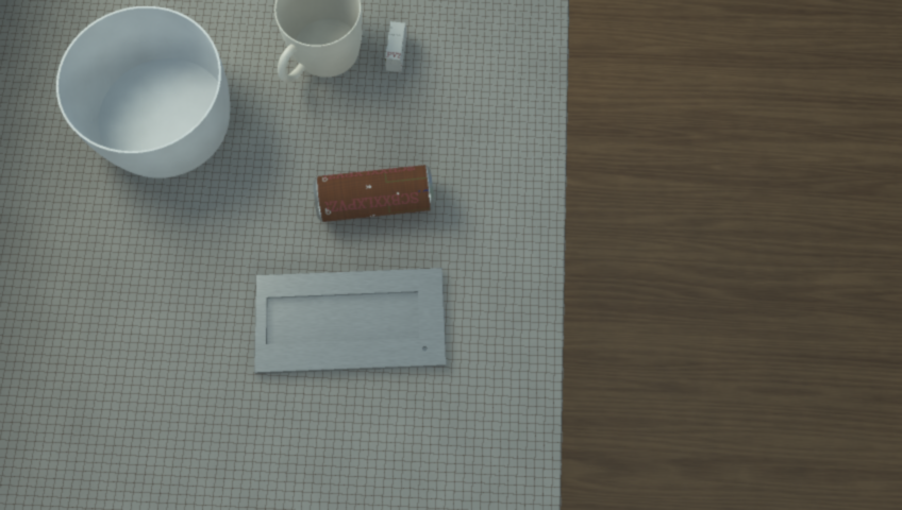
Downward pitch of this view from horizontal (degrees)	73 deg
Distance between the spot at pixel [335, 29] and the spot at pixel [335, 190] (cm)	24.0 centimeters
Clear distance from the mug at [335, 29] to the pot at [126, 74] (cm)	5.9 centimeters
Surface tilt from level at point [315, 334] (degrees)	0 deg
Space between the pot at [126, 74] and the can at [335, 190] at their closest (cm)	12.4 centimeters
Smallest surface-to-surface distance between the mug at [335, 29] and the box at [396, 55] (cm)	3.1 centimeters
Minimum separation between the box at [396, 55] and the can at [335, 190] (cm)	13.8 centimeters
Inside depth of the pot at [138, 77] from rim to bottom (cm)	9.7 centimeters
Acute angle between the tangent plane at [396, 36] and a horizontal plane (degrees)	0 deg
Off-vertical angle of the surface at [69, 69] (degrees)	2 deg
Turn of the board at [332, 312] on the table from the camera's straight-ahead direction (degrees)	86 deg
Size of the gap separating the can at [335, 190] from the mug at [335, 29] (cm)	12.4 centimeters
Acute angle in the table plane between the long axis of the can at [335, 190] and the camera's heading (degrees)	82 deg
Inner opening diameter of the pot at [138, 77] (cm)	17.7 centimeters
